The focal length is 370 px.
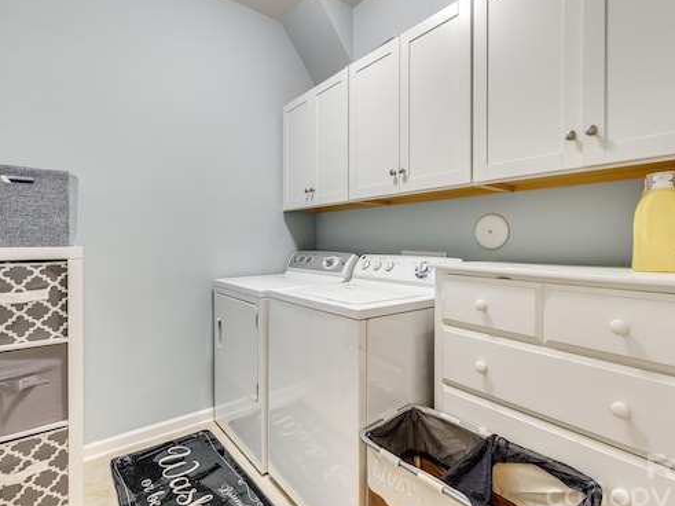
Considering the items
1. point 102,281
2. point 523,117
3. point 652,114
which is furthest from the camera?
point 102,281

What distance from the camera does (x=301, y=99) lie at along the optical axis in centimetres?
241

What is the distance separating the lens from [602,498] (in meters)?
0.97

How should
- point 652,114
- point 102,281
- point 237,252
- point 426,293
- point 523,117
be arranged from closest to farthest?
point 652,114 → point 523,117 → point 426,293 → point 102,281 → point 237,252

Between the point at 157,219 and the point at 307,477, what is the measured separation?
5.12 feet

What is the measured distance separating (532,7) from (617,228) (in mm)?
861

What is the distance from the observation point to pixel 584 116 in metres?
1.14

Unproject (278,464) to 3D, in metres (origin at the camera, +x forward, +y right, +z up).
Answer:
(1.72, -0.27, -0.96)

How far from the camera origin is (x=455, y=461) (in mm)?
1312

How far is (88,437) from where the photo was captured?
1980 mm

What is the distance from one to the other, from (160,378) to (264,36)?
2310 mm

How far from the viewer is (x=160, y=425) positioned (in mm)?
2176

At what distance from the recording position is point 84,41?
1886mm

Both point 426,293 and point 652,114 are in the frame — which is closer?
point 652,114

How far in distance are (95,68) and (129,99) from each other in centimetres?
20

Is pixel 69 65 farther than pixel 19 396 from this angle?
Yes

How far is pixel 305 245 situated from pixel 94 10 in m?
1.81

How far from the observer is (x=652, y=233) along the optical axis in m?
1.05

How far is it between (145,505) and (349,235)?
1.76 m

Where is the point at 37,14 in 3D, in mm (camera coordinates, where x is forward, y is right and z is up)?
(1771, -1442, 1153)

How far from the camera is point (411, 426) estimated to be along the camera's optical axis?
140 centimetres

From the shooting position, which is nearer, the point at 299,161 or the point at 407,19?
the point at 407,19

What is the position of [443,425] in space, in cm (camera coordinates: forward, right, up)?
(133, 39, -62)
